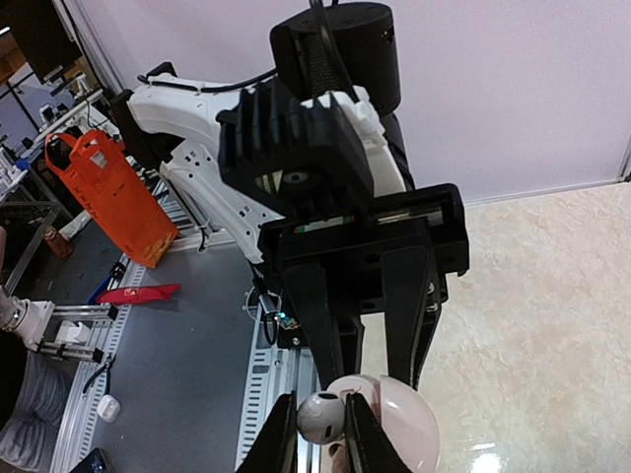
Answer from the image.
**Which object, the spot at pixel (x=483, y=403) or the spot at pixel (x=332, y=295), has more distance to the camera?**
The spot at pixel (x=483, y=403).

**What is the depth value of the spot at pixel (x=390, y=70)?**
Approx. 16.5 cm.

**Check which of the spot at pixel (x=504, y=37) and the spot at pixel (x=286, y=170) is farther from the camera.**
The spot at pixel (x=504, y=37).

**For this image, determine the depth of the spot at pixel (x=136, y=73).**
Approx. 48.7 cm.

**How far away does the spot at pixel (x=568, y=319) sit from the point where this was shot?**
Approx. 40.8 cm.

